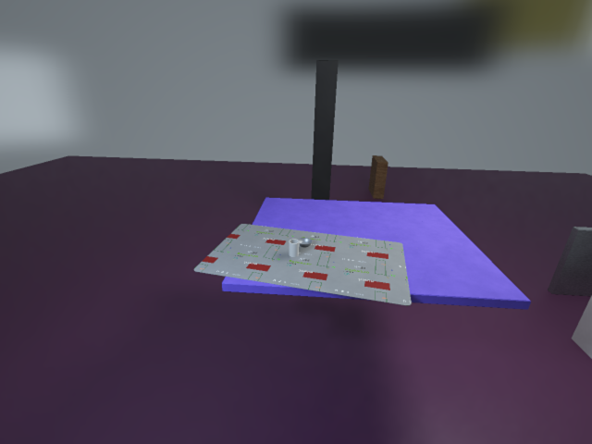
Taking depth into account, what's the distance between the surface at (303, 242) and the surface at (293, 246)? ~11 centimeters
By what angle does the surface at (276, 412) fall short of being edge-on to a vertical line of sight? ~90 degrees
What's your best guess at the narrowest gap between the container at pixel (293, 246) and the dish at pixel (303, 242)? ~4 centimeters
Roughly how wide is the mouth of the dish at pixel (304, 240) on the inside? ~5 centimeters
